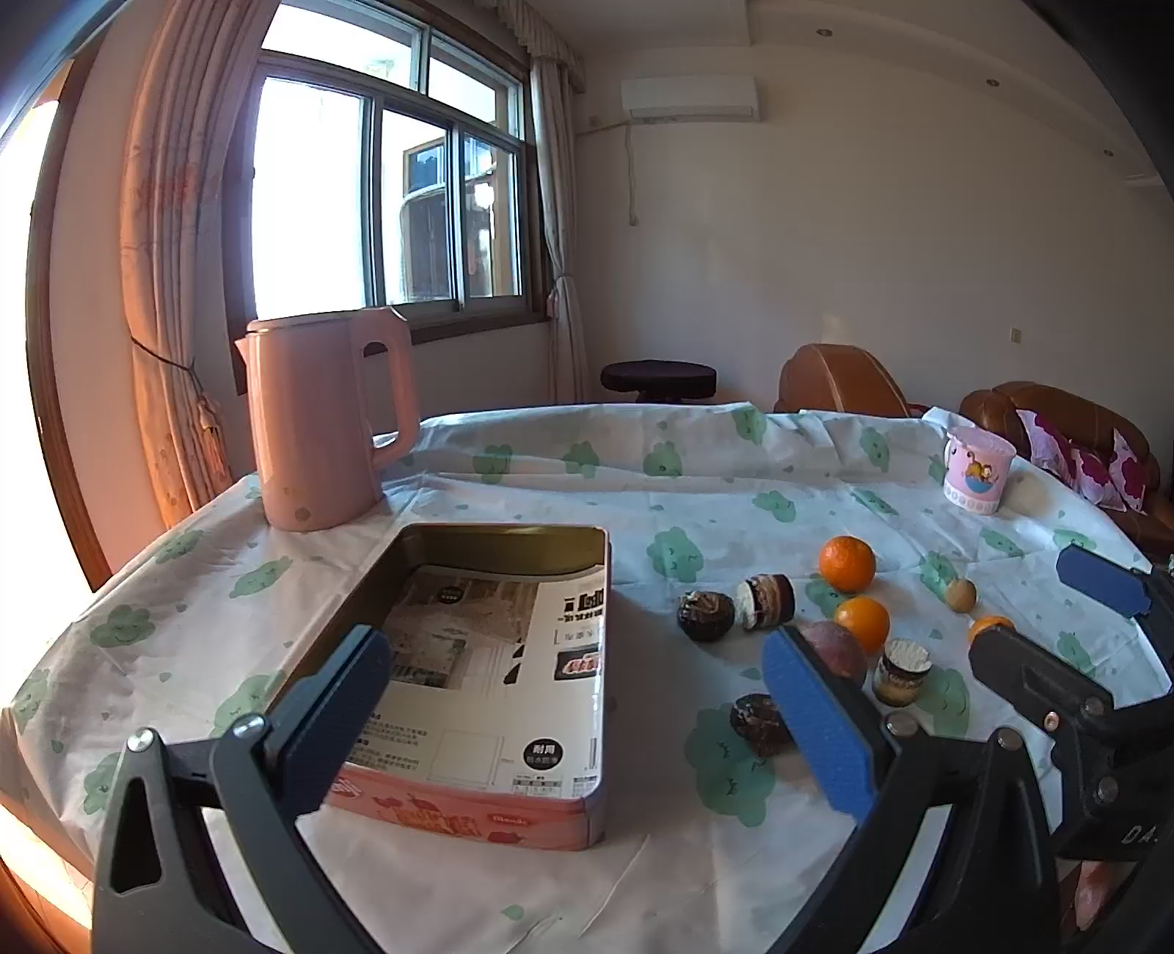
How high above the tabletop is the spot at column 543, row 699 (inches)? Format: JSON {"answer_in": 0.0}
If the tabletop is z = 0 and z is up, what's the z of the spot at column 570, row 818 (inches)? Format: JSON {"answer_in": 1.3}
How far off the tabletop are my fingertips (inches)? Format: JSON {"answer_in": 4.0}
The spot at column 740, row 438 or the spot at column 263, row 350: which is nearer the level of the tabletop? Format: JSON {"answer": "spot at column 740, row 438"}
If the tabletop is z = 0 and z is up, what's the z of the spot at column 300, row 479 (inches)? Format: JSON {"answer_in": 2.0}
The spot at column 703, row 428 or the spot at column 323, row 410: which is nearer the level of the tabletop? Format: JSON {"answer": "spot at column 703, row 428"}
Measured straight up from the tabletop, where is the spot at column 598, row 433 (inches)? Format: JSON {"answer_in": 1.4}
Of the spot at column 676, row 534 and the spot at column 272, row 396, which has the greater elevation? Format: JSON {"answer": "spot at column 272, row 396"}
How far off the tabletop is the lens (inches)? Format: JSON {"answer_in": 7.5}
